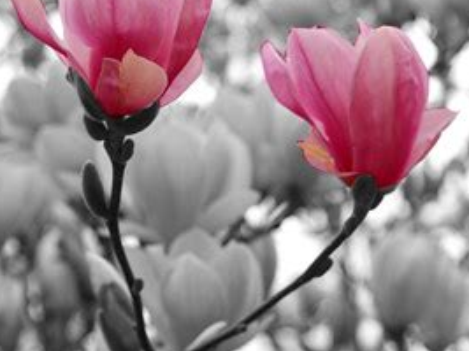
Operator: Say the depth of the pink magnolia flower at [125, 20]. (Unit: inches) Tell me briefly.
Robot: Looks like 34.1 inches.
Operator: Where along the depth axis is the pink petal at [387, 104], counting from the camera, in inches? Tell me briefly.
Robot: Its depth is about 33.9 inches.
Operator: Where along the depth axis is the twig at [118, 250], counting from the camera, in inches? Tell me briefly.
Robot: Around 35.6 inches.
